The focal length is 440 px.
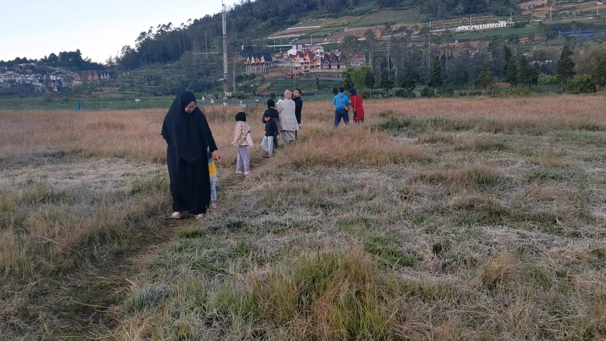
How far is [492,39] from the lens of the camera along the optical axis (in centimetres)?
6412

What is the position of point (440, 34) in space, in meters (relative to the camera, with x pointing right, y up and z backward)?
(22.09, 21.85, -71.31)

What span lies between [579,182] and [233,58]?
60.2 m

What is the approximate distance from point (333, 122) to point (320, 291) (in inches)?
498

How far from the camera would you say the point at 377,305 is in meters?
2.93

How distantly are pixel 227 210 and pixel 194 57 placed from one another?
259ft

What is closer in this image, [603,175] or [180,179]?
[180,179]

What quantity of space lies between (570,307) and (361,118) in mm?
10632

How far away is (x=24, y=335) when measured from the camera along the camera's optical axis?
298cm

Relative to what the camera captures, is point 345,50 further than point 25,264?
Yes

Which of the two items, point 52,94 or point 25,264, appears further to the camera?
point 52,94

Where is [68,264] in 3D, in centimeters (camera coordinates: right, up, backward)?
(-217, -87, -411)

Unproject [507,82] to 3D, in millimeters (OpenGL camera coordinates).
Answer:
(18426, 7965, -40062)

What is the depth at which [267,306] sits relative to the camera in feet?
9.98

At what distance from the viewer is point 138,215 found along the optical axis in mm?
5504

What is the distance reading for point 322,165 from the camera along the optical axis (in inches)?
324

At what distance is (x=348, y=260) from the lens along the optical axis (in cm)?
343

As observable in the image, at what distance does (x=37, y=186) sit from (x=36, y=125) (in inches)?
527

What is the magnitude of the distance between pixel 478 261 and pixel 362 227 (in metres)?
1.26

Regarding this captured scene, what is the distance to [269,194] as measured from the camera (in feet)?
20.2

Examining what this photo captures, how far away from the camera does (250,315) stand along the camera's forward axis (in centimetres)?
300

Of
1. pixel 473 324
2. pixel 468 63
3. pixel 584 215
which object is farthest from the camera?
pixel 468 63

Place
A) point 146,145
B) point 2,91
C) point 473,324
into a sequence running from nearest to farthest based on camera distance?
point 473,324
point 146,145
point 2,91
